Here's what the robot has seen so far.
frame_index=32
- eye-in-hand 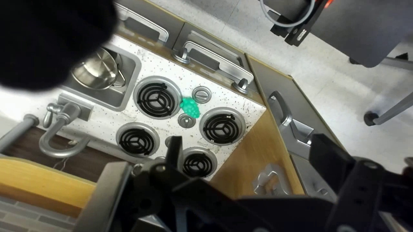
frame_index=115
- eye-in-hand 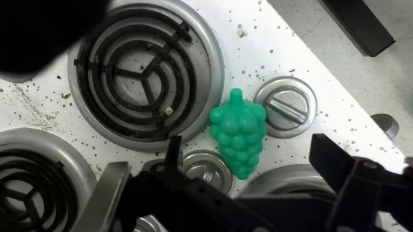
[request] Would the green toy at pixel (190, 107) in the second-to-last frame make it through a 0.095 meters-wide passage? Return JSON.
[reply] {"value": true}
